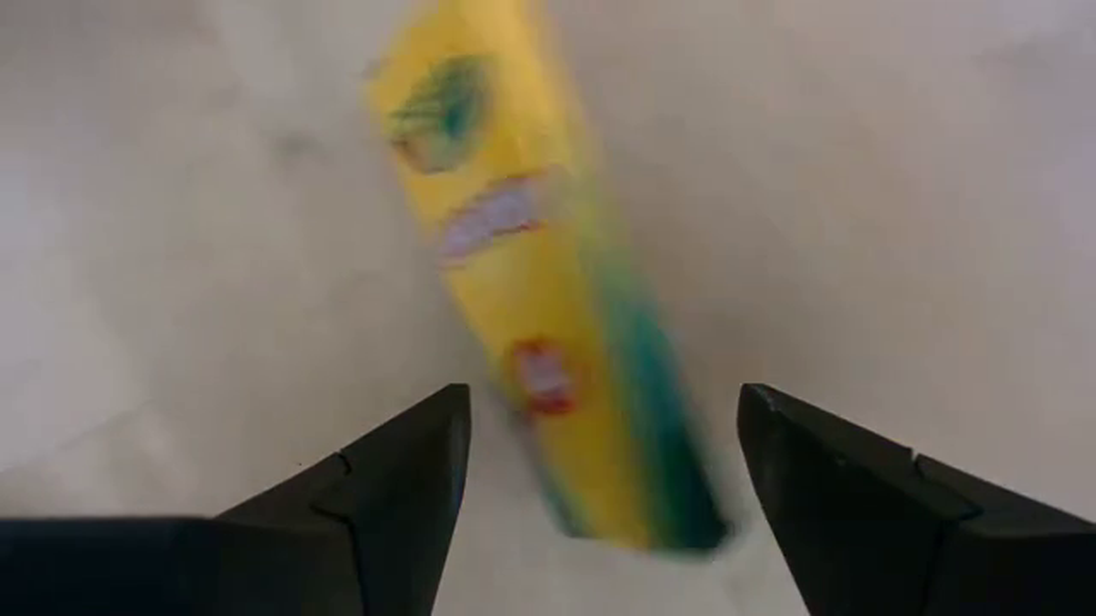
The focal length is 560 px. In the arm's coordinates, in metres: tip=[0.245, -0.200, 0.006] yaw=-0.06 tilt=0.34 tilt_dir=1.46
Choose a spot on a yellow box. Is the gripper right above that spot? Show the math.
Yellow box: pixel (548, 293)
Spot straight below the gripper: (605, 404)
Gap right in the image ≈ -0.011 m
Gap up in the image ≈ 0.021 m
Image right, in the arm's axes = (cos(yaw), sin(yaw)) = (cos(-0.06), sin(-0.06)) = (0.998, -0.060)
Image up, in the arm's axes = (-sin(yaw), cos(yaw)) = (0.060, 0.998)
Move = gap right × image right + gap up × image up = -0.011 × (0.998, -0.060) + 0.021 × (0.060, 0.998) = (-0.010, 0.022) m
New position = tip + move = (0.245, -0.200) + (-0.010, 0.022) = (0.235, -0.178) m
Length of the move = √((-0.010)² + 0.022²) = 0.024 m
Lined up (within 0.02 m)? 0.024 ≥ 0.02, so no
